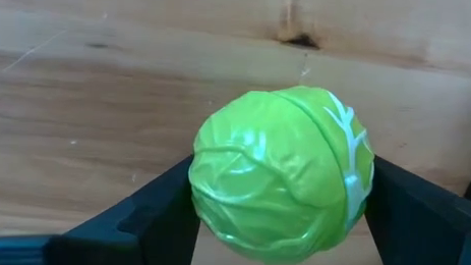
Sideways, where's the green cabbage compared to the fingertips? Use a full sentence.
To line the gripper up with the green cabbage, it needs to move 0.2 inches to the left.
